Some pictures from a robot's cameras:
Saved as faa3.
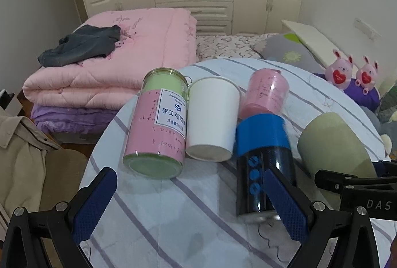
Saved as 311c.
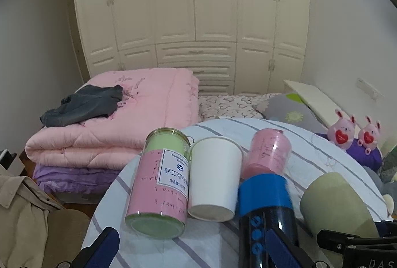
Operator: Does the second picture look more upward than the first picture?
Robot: yes
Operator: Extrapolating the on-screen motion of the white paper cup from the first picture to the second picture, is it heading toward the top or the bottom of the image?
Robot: the bottom
